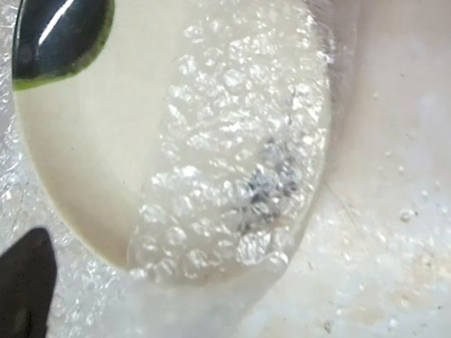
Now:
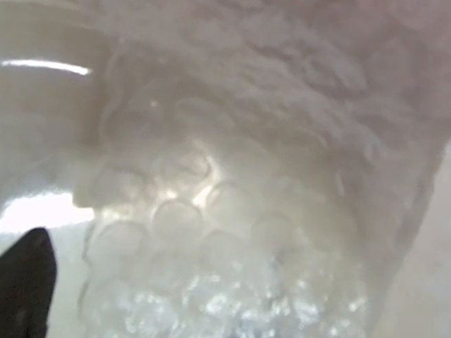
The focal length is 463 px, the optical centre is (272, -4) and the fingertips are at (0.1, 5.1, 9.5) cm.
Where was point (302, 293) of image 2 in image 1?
[297, 109]
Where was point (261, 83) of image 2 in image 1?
out of view
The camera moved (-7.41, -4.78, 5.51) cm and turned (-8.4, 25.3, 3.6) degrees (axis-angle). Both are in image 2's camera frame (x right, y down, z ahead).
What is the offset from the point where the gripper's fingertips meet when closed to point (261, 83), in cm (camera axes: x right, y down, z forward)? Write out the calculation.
Match in image 1: out of view, so can't triangulate
Depth ≈ 11.4 cm
Right of the camera = (x - centre x) · depth / focal length = (261 - 272) · 11.4 / 463 = -0.3 cm
Down from the camera = (y - centre y) · depth / focal length = (83 - (-4)) · 11.4 / 463 = 2.1 cm
From the fingertips = (right, down, depth) - fingertips = (-0.3, 2.1, 11.4) - (0.1, 5.1, 9.5) = (-0.4, -3.0, 1.9) cm
Is that point where the fingertips would close? no
